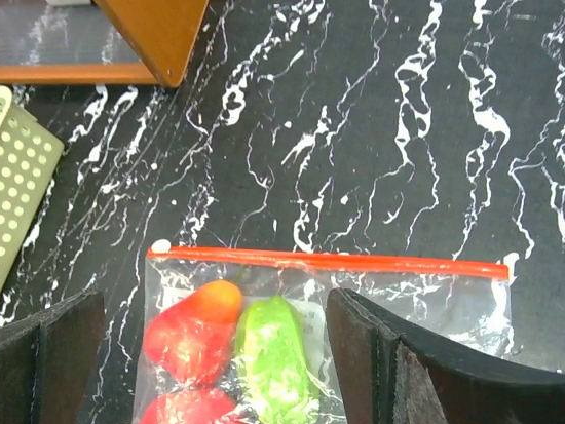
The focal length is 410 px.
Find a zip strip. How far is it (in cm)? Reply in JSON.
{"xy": [255, 257], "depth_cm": 33.3}
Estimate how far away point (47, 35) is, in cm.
51.5
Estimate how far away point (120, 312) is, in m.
0.364
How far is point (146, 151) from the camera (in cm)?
40.7
